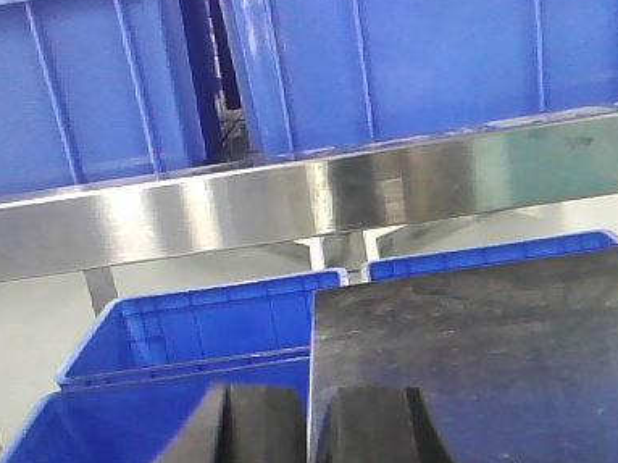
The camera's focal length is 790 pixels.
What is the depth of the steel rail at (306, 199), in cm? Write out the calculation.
True size ≈ 5.6 cm
Opposite edges: (301, 162), (312, 235)
Size in pixels = √((312 − 301)² + (235 − 162)²) = 74 px
Depth = focal length × true size ÷ size in pixels = 790 × 5.6 ÷ 74 = 59.8 cm
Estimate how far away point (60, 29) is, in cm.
60.5
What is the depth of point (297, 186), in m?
0.59
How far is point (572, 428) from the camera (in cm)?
39.4
